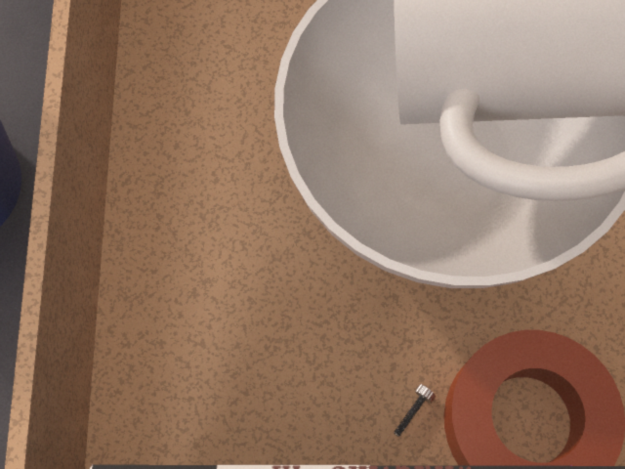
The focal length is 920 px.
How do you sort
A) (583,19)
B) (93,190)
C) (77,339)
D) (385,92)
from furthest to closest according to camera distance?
1. (385,92)
2. (93,190)
3. (77,339)
4. (583,19)

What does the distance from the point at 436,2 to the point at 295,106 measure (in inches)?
3.22

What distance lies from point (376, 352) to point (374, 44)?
12.0 centimetres

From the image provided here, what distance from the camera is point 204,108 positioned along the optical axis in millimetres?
369

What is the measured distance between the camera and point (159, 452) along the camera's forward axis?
32.6 centimetres

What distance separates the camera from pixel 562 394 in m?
0.329

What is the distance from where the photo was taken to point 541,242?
1.084 ft

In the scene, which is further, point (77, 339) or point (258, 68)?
point (258, 68)

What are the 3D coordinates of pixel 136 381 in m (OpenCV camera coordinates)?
(-0.064, 0.054, 0.334)

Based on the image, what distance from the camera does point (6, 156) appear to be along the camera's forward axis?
33.4 cm

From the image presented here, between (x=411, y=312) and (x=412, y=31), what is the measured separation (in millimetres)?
116

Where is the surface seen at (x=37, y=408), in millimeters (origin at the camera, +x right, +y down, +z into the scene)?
(-80, 51, 267)

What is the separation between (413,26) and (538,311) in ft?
0.424

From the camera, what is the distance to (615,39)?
0.865 feet

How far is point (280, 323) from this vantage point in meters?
0.341

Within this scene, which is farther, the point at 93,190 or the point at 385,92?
the point at 385,92

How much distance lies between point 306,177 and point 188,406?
0.305 ft

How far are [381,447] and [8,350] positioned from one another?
0.466 feet

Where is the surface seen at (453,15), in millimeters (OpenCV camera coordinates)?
(41, -64, 266)

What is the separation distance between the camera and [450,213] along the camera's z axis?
0.351 meters

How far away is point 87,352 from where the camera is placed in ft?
1.074

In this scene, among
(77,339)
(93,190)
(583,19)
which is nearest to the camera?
(583,19)

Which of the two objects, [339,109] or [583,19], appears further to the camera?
[339,109]
